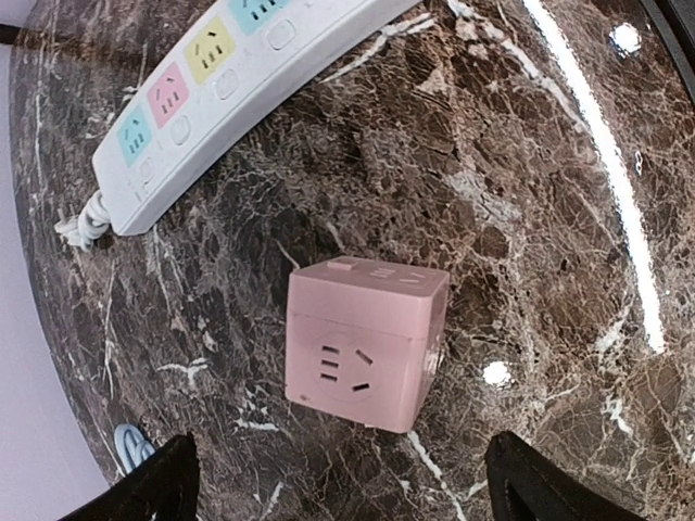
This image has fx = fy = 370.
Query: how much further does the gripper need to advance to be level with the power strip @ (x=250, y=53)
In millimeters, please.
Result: around 142 mm
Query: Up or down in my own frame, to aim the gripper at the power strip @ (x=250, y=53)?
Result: up
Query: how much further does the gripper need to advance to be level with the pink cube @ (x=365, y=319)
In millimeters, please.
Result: around 54 mm
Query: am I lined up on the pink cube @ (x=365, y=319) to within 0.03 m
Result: yes
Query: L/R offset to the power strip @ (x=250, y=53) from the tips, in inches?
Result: 2.0 in left
